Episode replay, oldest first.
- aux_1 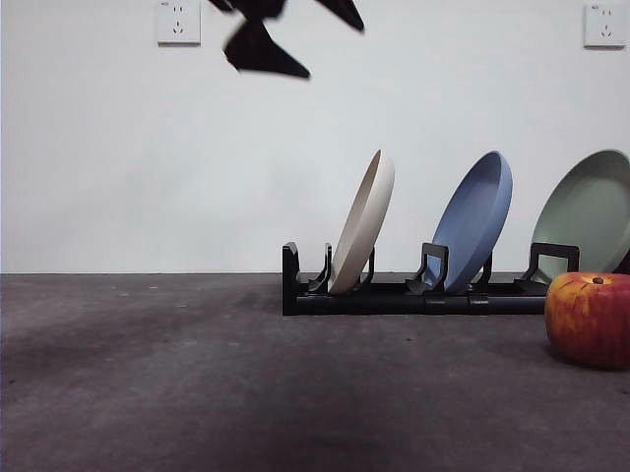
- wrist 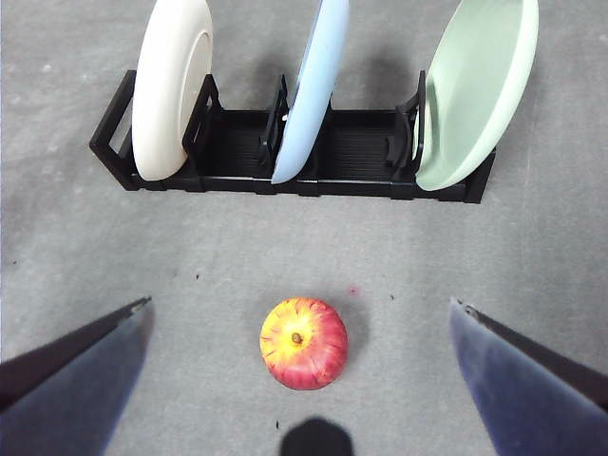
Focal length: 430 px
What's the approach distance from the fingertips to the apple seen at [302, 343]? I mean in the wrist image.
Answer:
about 16.0cm
